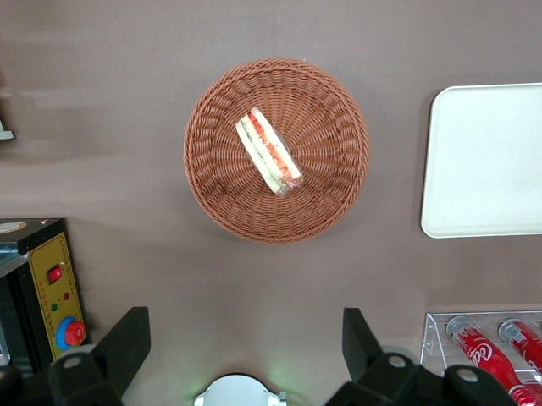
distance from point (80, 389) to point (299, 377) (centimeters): 70.7
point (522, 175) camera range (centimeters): 57.8
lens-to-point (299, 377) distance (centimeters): 70.9
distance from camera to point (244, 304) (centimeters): 65.8
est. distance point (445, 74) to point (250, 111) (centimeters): 32.3
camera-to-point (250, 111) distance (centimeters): 53.5
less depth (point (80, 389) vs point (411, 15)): point (80, 389)
